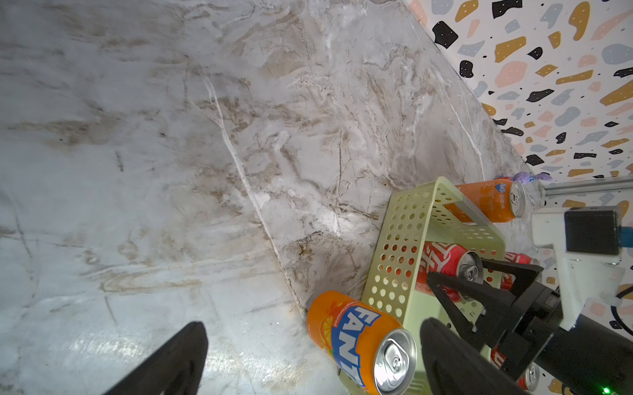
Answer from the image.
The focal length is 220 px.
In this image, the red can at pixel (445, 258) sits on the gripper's right.
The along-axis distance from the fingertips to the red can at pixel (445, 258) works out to 14cm.
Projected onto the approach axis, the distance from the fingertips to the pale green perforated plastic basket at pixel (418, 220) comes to 19cm.
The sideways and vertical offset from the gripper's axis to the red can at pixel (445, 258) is 15cm to the right and 7cm down.
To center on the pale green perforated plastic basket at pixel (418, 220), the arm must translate right.
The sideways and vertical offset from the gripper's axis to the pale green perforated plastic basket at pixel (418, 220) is 14cm to the right and 6cm down.
